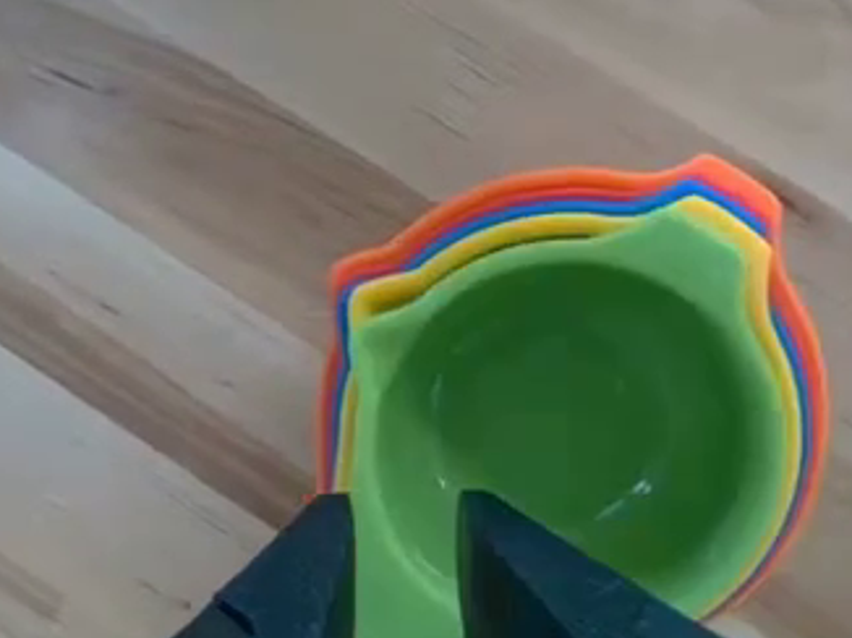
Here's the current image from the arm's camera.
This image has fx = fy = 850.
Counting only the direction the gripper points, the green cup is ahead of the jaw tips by 45 millimeters.
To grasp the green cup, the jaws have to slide right.
